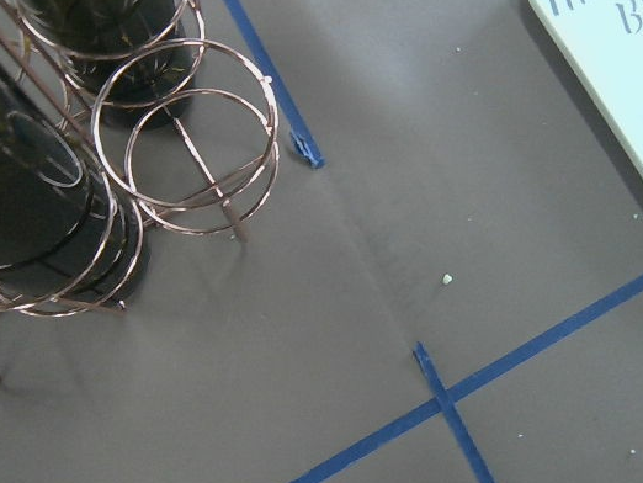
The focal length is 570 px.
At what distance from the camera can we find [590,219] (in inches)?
15.98

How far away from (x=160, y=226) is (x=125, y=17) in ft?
0.451

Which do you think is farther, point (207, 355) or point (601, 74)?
point (601, 74)

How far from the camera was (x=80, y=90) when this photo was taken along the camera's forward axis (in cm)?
34.2

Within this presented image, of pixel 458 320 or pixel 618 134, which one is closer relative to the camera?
pixel 458 320

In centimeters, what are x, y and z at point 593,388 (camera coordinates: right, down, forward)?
(18.3, 9.9, 38.3)

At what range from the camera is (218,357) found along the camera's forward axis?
36.9 cm

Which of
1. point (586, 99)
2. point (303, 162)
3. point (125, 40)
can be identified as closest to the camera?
point (125, 40)

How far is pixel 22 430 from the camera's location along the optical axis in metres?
0.352

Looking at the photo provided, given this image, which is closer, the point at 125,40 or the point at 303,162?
the point at 125,40

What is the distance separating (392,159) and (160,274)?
176 millimetres

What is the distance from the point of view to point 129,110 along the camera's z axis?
1.168ft

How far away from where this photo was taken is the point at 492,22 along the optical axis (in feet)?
1.410

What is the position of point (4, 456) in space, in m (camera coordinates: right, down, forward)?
(-0.192, 0.130, 0.349)

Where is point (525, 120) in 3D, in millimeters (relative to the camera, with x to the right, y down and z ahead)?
(149, -89, 417)

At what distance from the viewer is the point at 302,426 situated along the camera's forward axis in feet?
1.198

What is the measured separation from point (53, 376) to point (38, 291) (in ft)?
0.334

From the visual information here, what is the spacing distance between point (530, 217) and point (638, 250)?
0.082 metres

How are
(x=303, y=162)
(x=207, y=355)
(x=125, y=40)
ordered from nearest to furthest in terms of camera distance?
(x=125, y=40) < (x=207, y=355) < (x=303, y=162)

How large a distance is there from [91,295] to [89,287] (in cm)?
1.4

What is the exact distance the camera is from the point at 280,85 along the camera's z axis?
0.407 m

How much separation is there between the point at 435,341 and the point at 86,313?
0.745 feet

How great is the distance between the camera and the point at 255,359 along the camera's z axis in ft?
1.216
